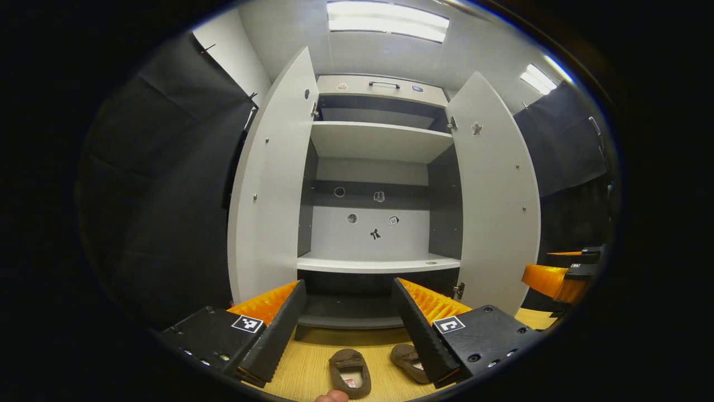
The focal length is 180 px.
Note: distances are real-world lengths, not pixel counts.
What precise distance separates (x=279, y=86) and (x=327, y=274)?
27.45 inches

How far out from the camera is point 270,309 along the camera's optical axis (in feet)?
0.293

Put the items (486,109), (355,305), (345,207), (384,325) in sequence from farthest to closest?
(345,207), (355,305), (384,325), (486,109)

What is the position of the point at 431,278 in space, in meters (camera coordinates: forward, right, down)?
(0.605, 0.302, 0.334)

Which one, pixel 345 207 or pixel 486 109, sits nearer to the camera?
pixel 486 109

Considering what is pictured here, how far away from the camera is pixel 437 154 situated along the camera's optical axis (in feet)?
2.113

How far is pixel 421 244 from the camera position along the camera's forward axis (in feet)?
2.364

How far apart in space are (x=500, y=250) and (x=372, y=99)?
0.685 m

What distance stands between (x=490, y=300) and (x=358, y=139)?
0.683m

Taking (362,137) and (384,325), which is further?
(362,137)

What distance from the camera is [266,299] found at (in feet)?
0.331

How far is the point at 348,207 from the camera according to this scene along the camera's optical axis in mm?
721

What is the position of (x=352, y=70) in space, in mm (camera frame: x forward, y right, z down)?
(1602, -37, -1869)

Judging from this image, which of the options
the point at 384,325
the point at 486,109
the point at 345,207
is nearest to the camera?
the point at 486,109

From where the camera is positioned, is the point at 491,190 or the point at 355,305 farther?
the point at 355,305

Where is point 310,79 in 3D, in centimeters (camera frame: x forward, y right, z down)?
(40.0, -13.4, -42.8)

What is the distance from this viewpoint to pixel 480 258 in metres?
0.345

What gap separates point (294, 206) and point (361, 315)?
43.1 centimetres

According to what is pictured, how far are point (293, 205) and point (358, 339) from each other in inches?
21.17

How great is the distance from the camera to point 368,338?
43.9 centimetres

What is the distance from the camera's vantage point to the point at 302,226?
544 mm

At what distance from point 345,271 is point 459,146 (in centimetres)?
52.9

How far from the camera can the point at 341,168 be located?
73.0 cm
